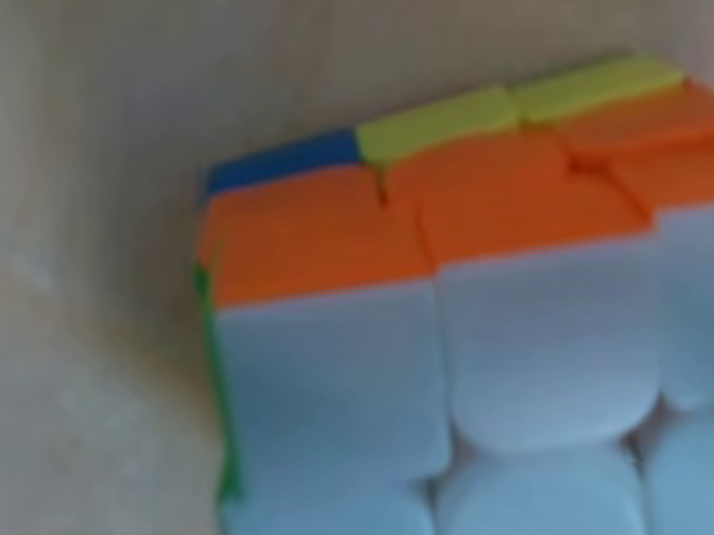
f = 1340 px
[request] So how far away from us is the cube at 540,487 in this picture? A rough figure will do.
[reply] 11cm, roughly.
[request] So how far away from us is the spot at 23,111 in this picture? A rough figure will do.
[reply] 16cm, roughly.
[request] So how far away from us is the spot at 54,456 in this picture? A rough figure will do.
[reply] 18cm, roughly.
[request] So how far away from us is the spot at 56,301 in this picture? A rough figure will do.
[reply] 17cm, roughly.
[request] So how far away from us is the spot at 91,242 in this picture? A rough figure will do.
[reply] 17cm, roughly.
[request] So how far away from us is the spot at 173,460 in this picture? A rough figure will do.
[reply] 18cm, roughly.
